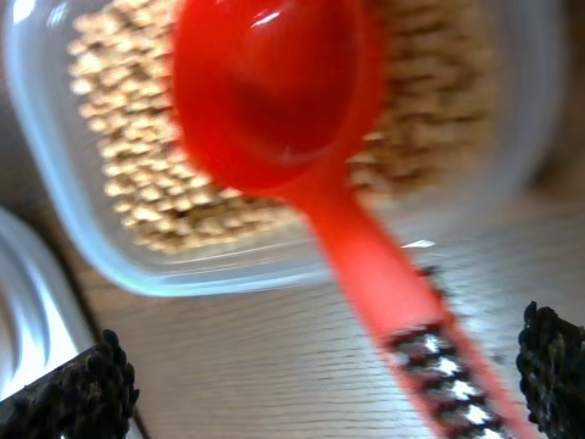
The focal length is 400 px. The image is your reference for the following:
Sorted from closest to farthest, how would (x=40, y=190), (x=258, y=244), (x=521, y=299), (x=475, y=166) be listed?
(x=475, y=166) → (x=258, y=244) → (x=521, y=299) → (x=40, y=190)

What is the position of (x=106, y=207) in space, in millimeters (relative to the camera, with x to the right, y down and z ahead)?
(-70, -4, 154)

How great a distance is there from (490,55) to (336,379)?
17.0 centimetres

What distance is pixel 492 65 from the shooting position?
8.8 cm

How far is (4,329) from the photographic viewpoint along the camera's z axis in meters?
0.253

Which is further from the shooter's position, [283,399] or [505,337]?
[283,399]

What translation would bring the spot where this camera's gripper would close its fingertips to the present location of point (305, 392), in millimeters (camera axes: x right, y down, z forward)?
(3, 60, 122)

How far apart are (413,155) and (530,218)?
6.8cm

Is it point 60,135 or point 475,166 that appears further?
point 60,135

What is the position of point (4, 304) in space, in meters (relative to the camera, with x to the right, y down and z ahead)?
(-0.180, 0.053, 0.255)

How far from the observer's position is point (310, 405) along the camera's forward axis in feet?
0.716

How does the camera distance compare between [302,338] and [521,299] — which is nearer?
[521,299]

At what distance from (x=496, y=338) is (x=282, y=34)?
5.72 inches

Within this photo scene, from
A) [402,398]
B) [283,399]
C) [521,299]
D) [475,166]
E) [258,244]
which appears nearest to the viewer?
[475,166]

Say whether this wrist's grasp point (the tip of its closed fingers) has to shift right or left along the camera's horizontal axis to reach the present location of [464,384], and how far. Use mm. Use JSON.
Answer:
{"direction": "right", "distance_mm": 36}

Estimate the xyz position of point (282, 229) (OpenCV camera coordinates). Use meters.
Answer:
(-0.003, 0.003, 0.132)

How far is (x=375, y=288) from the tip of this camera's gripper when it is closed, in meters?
0.024

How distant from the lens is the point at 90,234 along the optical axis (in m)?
0.150

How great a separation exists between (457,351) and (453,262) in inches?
3.11

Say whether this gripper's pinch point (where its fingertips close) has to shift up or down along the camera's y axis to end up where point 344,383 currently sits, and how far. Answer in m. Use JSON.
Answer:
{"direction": "down", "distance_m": 0.051}

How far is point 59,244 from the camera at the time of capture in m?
0.282

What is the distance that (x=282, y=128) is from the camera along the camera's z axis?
12.4cm

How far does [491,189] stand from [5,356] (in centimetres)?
29.6

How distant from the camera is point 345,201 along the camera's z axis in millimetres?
99

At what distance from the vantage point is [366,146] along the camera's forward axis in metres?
0.119

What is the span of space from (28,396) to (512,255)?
0.156 m

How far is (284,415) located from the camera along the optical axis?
9.00 inches
